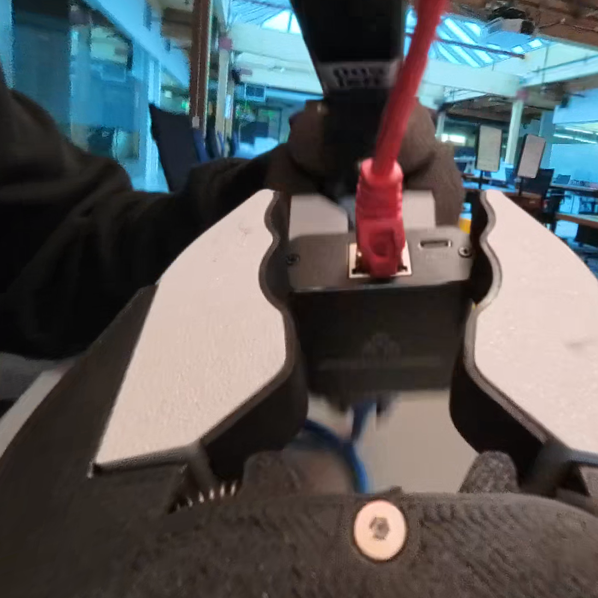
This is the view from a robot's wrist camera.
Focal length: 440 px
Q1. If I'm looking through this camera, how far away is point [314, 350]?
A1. 13.3 centimetres

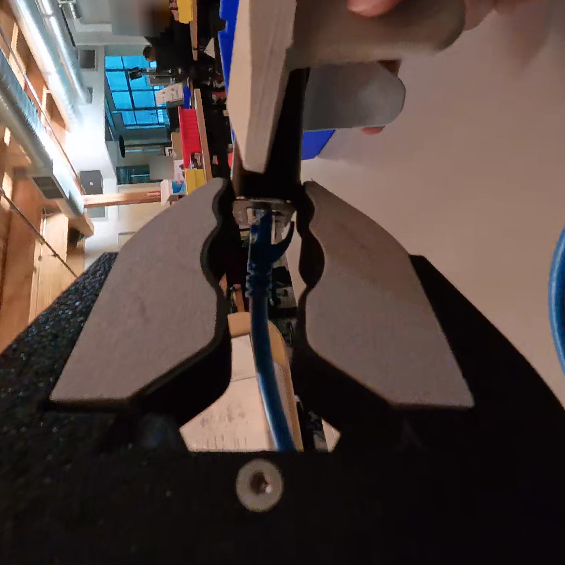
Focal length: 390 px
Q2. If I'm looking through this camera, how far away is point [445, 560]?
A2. 5.0 centimetres

